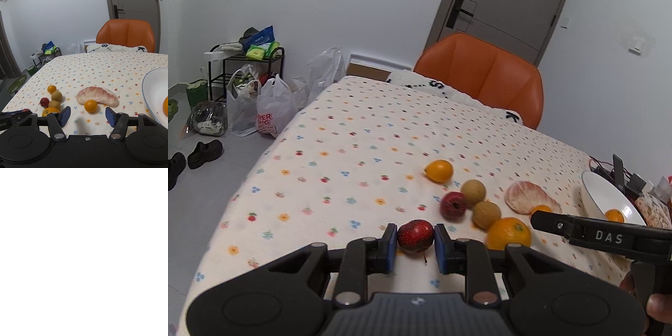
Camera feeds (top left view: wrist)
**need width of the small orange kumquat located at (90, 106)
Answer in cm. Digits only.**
2.5

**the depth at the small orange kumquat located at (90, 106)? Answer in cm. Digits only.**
17.5

